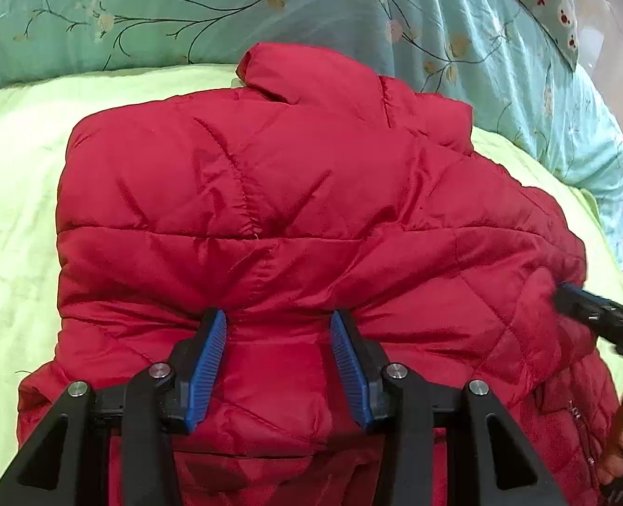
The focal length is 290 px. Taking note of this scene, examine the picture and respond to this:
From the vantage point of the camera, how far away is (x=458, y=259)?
0.413 feet

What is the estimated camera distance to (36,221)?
0.131 meters

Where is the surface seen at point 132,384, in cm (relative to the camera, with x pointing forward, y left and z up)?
(6.2, 4.8, -3.8)

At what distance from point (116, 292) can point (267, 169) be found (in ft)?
0.255

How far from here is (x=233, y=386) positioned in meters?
0.097

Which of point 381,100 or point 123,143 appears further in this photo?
point 381,100

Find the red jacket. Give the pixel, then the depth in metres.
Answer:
[291, 217], 0.108 metres

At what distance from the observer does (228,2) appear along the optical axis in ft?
0.649

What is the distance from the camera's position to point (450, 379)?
0.110 meters

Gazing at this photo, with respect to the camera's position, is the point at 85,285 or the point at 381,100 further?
the point at 381,100

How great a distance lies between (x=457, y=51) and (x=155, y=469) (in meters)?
0.464

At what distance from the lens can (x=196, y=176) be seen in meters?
0.097

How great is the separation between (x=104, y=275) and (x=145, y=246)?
22 mm

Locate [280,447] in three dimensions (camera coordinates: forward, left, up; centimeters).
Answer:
(8.4, 0.9, -6.8)

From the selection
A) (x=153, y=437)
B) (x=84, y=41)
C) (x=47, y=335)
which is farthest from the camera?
(x=84, y=41)

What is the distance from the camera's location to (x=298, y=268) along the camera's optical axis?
109 millimetres

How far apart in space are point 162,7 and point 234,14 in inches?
3.11

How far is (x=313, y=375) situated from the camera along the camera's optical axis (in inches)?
4.13
